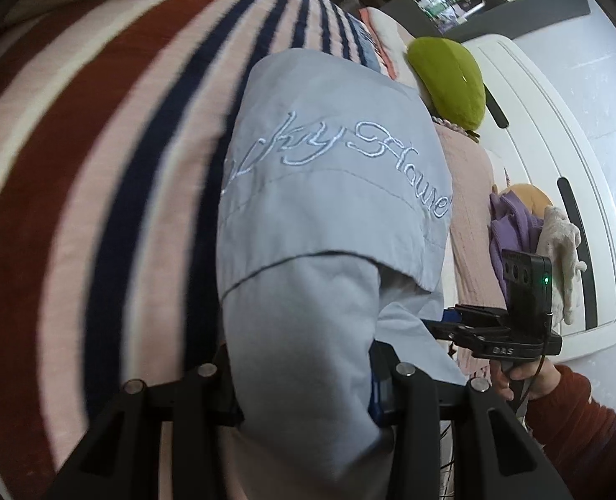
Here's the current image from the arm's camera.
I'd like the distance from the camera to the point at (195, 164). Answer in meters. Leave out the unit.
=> 0.181
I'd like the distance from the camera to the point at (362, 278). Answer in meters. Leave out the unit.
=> 0.085
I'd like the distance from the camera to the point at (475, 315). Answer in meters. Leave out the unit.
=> 0.233
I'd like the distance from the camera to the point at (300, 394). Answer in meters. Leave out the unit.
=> 0.068
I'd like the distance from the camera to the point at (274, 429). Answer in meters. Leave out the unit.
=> 0.067
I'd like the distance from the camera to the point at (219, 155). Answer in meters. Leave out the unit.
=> 0.198
